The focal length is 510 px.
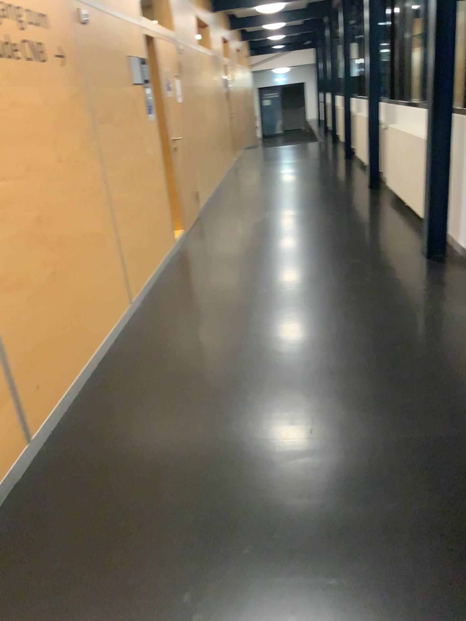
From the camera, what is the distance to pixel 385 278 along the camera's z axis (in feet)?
12.7

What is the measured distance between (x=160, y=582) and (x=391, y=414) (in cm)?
123

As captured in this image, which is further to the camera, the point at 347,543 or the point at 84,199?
the point at 84,199

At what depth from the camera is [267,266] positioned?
443 centimetres

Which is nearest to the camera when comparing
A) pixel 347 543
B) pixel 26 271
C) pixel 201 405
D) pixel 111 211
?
pixel 347 543

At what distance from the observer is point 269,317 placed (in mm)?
3445

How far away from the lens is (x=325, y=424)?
231 centimetres

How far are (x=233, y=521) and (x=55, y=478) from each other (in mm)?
818

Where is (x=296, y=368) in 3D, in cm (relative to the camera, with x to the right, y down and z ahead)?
(35, 35, 279)

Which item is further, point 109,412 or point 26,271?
point 109,412

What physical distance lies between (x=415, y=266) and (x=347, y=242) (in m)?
0.90

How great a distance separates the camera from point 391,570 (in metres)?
1.59

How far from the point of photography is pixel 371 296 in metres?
3.59

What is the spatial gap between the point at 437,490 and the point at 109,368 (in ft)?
6.28

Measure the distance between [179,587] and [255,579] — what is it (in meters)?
0.24

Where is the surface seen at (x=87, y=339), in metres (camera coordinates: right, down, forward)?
(-0.85, 0.21, 3.04)

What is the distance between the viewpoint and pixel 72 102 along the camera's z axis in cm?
300

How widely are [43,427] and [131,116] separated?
2693 millimetres

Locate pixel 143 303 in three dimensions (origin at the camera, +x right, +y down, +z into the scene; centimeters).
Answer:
(-69, 0, 399)

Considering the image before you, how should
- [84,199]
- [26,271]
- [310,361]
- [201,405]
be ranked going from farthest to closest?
[84,199] → [310,361] → [201,405] → [26,271]

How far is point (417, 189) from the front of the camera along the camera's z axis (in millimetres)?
4770

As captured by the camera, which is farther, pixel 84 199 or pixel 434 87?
pixel 434 87

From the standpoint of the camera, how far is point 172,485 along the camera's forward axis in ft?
6.72
